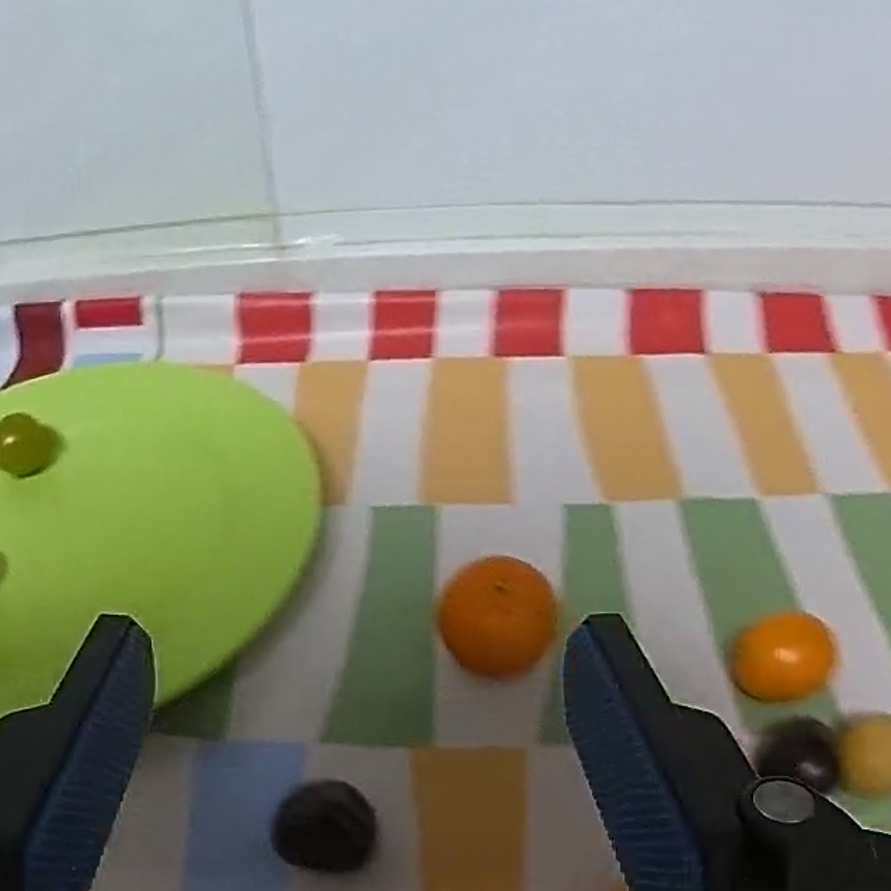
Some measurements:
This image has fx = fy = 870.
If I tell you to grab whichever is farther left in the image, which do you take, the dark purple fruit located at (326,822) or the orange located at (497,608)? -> the dark purple fruit
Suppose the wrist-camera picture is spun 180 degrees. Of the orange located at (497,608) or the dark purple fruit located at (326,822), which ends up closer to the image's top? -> the dark purple fruit
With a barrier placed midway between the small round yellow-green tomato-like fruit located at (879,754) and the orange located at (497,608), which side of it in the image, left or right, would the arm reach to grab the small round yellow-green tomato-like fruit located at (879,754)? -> right
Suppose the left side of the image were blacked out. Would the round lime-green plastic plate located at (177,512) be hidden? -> yes
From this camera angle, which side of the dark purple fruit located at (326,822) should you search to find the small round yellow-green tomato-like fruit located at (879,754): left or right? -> right
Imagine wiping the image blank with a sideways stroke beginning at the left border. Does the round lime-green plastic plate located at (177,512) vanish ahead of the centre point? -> yes
